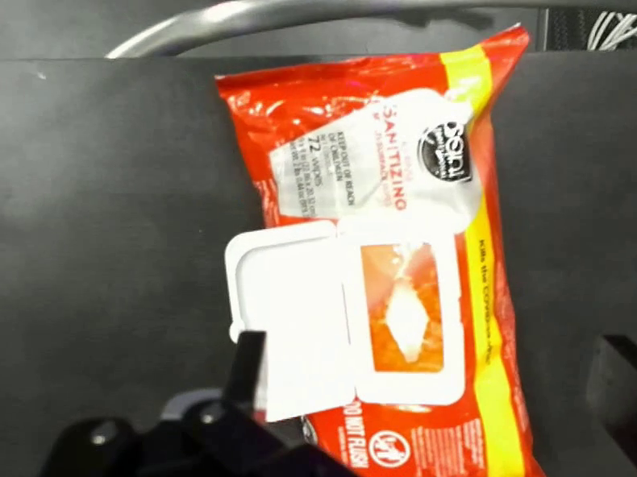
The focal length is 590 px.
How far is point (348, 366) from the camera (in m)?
0.348
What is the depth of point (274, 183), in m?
0.326
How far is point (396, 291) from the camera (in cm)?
33.0
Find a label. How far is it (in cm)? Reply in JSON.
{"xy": [384, 159], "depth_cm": 31.2}
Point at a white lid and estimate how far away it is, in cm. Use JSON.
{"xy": [294, 264], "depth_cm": 32.8}
